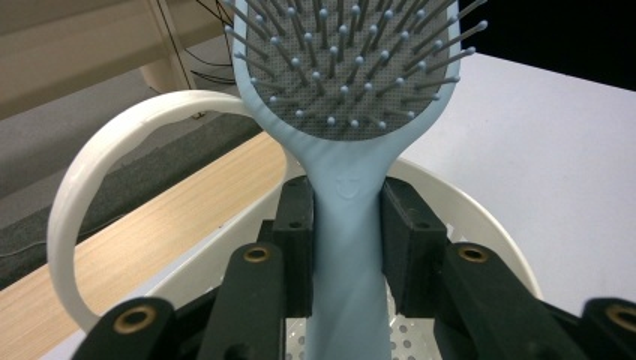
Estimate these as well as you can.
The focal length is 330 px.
depth of the basket at column 480, row 218 (mm) = 121
viewer distance to point column 293, row 252 (mm) = 77
distance camera to point column 432, row 44 (mm) = 88
